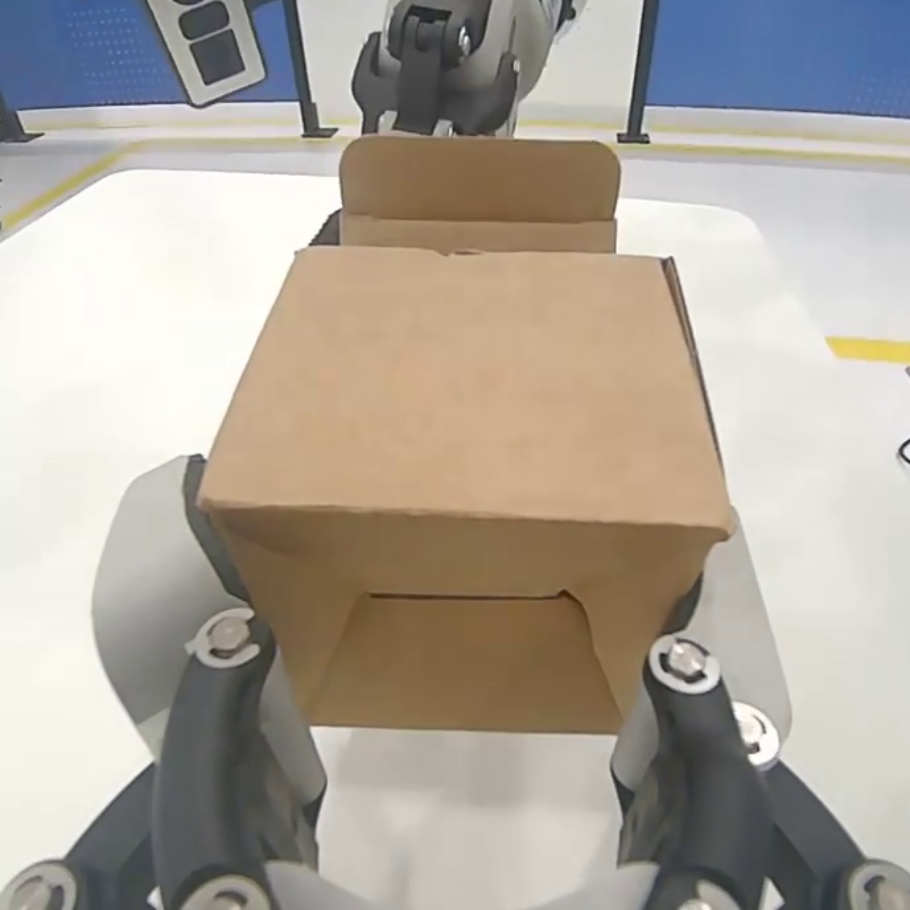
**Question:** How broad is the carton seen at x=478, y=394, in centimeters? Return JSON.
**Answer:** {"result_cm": 7.8}

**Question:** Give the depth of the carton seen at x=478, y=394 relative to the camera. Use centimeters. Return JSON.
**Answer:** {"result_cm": 10.5}

